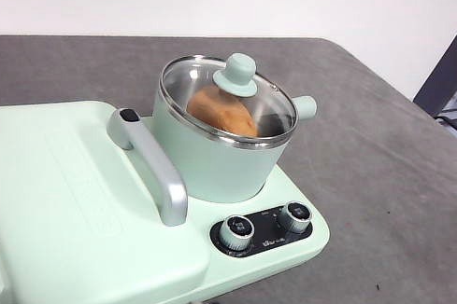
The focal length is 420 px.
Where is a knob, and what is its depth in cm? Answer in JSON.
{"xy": [237, 227], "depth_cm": 43.0}
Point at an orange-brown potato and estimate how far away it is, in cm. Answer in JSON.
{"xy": [212, 105], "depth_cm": 45.7}
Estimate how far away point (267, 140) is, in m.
0.420
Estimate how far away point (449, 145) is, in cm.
86.6
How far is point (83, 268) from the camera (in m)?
0.331
